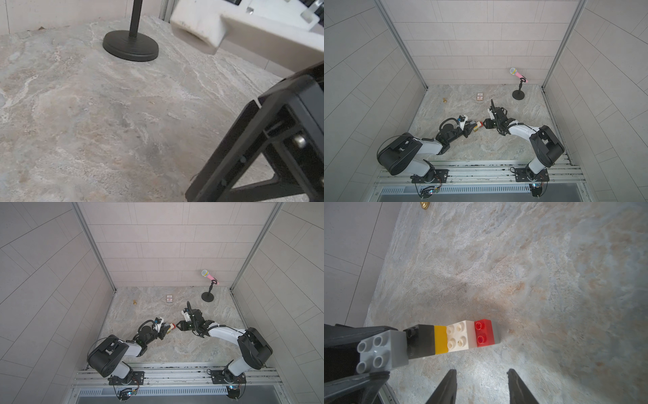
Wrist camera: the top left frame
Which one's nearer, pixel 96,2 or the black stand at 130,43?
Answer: The black stand at 130,43, it seems.
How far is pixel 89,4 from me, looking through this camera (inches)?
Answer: It's roughly 24.5 in from the lens.
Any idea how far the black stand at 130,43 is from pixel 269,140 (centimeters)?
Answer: Looks like 42.7 cm.
